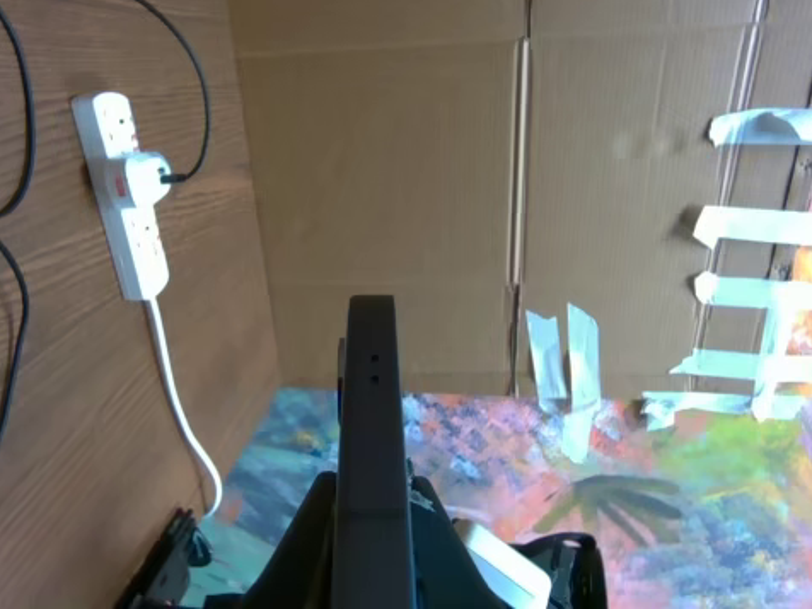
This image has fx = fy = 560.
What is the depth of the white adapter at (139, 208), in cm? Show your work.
Physical span ≈ 20.5 cm
Endpoints: (108, 92), (161, 290)
Span in the image = √((161 − 108)² + (290 − 92)²) = 205 px
Depth = focal length × physical span / span in the image = 560 × 20.5 / 205 = 56.0 cm
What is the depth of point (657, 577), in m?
1.155
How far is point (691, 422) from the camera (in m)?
1.006
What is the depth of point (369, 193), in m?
0.921
